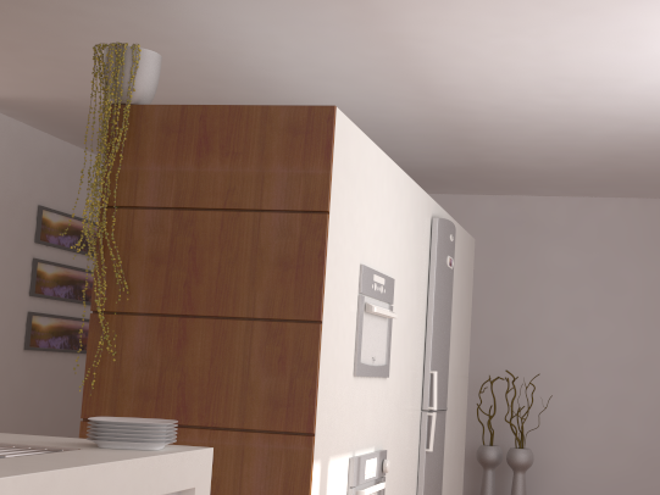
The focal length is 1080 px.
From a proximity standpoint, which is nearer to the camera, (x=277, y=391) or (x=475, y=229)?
(x=277, y=391)

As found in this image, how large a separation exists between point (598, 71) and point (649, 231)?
3486mm

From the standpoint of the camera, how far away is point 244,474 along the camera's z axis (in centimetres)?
391

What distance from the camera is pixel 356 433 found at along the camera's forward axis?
446cm

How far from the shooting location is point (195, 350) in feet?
13.2

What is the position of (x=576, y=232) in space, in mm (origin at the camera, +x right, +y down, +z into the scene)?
(1929, -119, 8349)

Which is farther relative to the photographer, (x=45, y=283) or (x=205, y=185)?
(x=45, y=283)

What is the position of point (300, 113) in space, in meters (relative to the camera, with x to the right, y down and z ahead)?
(-0.11, -0.49, 4.03)

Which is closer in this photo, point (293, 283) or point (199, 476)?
point (199, 476)

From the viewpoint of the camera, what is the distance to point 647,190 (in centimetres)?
792

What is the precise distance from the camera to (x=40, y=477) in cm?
218

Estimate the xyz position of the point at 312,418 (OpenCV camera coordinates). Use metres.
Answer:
(-0.06, 0.61, 3.87)

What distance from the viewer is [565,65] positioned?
4.95m

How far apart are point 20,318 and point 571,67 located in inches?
157

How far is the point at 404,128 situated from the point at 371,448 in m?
2.39

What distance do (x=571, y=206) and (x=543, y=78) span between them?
3339 mm

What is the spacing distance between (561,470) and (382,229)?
13.5 ft

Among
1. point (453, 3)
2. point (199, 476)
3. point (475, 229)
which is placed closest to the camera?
point (199, 476)

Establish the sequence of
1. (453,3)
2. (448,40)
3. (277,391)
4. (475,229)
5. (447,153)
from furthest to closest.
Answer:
(475,229) → (447,153) → (448,40) → (453,3) → (277,391)

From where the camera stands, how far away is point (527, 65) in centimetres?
500

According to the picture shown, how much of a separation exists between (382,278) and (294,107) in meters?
1.05

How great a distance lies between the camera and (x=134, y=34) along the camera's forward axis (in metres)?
5.01

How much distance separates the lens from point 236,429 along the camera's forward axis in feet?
13.0
